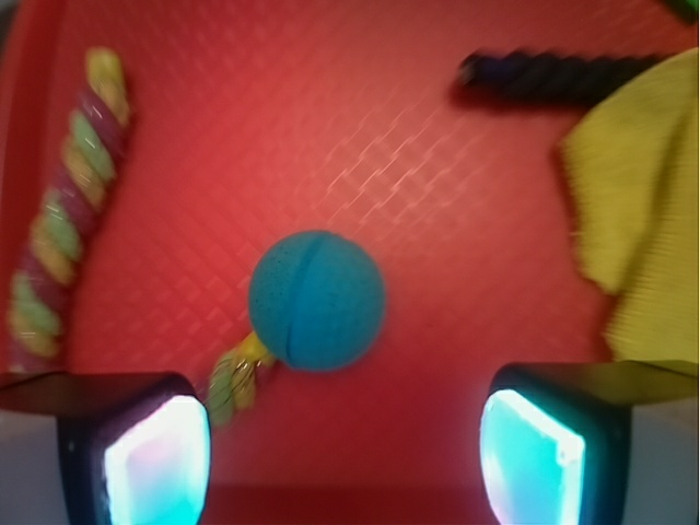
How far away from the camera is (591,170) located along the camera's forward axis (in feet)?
0.451

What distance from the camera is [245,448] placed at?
0.493 feet

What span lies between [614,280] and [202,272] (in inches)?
6.74

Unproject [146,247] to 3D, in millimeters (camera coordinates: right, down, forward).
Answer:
(-81, -9, 155)

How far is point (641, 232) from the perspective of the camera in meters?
0.137

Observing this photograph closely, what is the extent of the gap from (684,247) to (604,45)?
0.298ft

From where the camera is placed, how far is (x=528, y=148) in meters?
0.145

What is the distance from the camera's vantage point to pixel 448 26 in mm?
146

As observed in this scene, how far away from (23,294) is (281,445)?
130mm

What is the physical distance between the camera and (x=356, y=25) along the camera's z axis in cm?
14.9

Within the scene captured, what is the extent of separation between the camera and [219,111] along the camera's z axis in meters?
0.152

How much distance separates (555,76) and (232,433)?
0.195m

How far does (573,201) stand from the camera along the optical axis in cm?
14.4

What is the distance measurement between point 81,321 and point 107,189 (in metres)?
0.060

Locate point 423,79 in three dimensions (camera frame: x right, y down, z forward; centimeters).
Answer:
(3.8, -7.9, 14.8)

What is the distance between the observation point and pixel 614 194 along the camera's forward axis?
13.7 centimetres

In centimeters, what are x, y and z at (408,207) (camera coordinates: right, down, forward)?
(3.1, -2.5, 14.9)

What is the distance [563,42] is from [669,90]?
1.85 inches
